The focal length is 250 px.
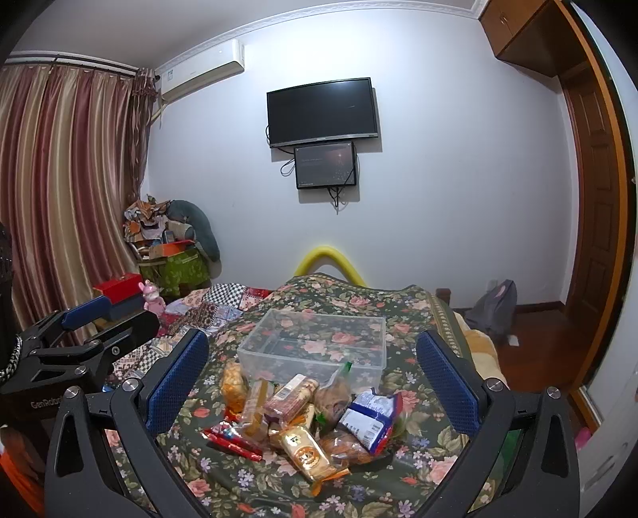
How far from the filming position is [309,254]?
1.724m

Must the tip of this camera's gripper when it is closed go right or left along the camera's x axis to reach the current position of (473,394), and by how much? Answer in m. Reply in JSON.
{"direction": "right", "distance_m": 0.056}

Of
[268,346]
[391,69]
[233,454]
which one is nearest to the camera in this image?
[233,454]

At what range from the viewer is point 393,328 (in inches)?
24.20

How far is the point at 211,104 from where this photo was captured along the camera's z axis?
1.598 meters

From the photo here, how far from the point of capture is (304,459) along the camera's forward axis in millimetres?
219

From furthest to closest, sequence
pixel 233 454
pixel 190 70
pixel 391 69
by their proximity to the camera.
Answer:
pixel 190 70 > pixel 391 69 > pixel 233 454

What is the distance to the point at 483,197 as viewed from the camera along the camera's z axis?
133.1 centimetres

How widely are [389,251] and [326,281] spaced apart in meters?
0.845

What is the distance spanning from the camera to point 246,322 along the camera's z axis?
2.263 feet

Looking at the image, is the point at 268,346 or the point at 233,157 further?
the point at 233,157

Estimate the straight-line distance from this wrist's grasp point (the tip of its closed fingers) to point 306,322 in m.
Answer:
0.414

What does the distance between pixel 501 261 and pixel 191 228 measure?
2.351m

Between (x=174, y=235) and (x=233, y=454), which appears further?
(x=174, y=235)

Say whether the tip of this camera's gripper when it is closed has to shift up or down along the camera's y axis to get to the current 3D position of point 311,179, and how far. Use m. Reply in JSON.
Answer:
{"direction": "up", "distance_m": 0.581}

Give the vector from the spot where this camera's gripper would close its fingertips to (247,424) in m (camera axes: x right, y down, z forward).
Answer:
(-0.083, 0.171, 0.133)

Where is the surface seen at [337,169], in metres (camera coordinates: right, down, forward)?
(0.162, -0.600, 1.465)

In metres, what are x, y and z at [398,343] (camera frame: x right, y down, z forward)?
(0.206, 0.187, 0.537)

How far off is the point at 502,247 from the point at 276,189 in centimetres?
170.1

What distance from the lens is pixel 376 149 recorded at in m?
1.437

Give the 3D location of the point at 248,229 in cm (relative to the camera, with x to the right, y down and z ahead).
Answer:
(-47.3, -26.3, 180.8)

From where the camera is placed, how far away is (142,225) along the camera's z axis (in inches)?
64.88

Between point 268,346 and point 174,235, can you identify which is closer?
point 268,346

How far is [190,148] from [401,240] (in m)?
1.837

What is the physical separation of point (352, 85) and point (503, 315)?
1.747 metres

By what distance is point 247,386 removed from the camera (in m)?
0.358

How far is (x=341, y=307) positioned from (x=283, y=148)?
1289 mm
